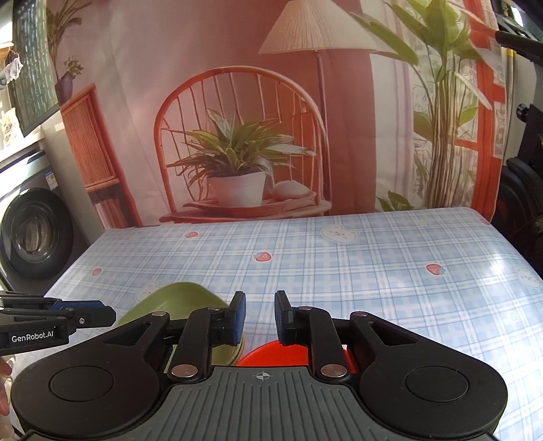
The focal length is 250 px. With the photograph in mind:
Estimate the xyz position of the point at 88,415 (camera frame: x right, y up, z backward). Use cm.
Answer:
(-3.6, -3.8, -3.4)

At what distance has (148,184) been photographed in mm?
642

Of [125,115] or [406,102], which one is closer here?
[406,102]

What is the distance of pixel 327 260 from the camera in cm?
37.8

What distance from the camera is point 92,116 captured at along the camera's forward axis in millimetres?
532

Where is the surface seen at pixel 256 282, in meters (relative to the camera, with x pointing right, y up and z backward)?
(-0.005, -0.066, -0.366)

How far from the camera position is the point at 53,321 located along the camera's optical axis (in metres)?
0.121

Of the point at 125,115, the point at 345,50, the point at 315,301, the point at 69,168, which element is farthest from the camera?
the point at 69,168

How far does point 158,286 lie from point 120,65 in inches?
21.16

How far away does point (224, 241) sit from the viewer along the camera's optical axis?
47.4 centimetres

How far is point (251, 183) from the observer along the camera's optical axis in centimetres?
59.4

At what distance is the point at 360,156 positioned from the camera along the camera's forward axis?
520mm

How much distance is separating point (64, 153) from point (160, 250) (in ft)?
3.757

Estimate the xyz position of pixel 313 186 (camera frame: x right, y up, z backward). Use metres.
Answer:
(0.129, 0.121, -0.586)

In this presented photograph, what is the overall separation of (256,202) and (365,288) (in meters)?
0.373

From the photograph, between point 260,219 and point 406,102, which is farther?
point 260,219

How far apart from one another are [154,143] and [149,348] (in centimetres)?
61.5

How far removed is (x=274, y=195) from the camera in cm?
60.7

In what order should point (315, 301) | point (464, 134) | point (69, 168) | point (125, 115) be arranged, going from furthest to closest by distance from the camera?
point (69, 168), point (125, 115), point (464, 134), point (315, 301)

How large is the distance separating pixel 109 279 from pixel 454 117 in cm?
82.0

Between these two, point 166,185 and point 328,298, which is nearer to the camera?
point 328,298

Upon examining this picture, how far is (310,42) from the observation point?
0.387 meters

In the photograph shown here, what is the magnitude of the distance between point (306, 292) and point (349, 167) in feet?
1.142
